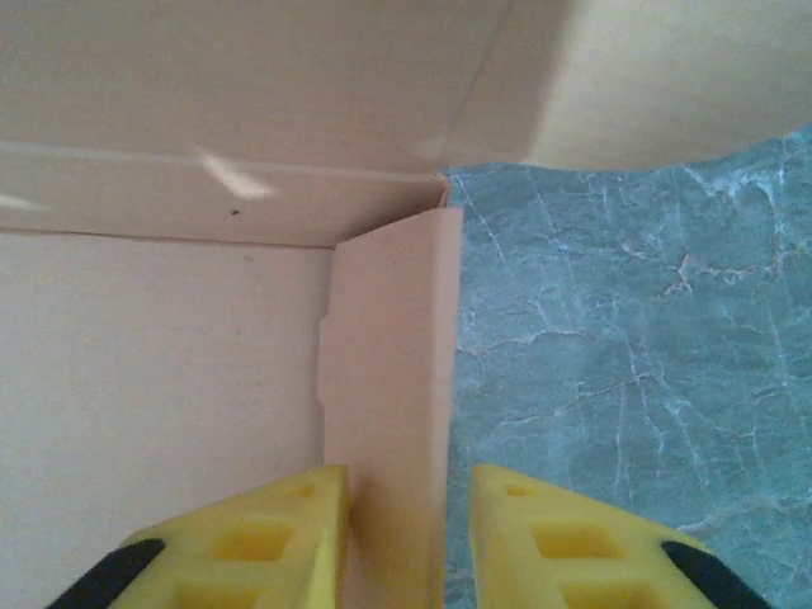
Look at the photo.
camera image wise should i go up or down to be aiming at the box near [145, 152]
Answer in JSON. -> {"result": "up"}
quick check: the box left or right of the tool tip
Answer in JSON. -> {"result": "left"}
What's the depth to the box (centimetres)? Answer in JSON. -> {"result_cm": 7.3}
